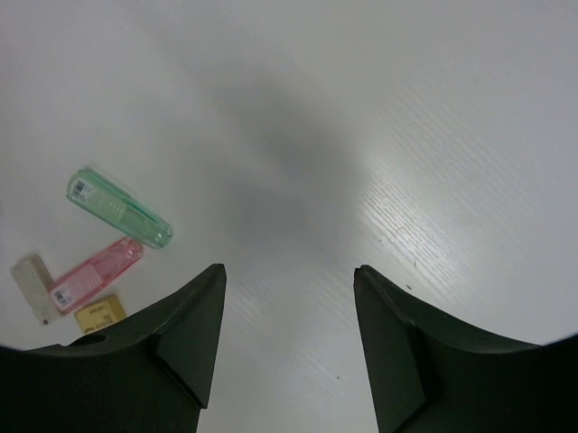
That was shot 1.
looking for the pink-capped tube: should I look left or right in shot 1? Left
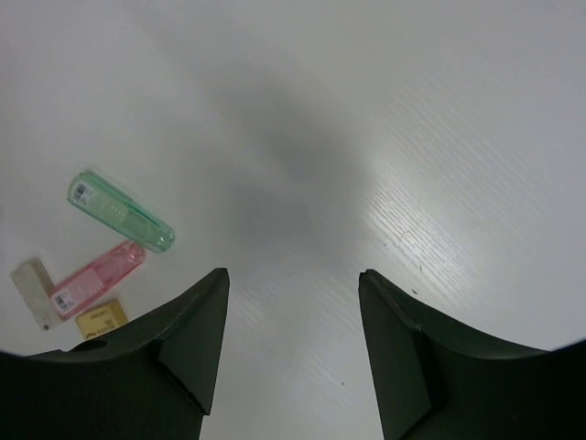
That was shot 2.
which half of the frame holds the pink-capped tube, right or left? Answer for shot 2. Left
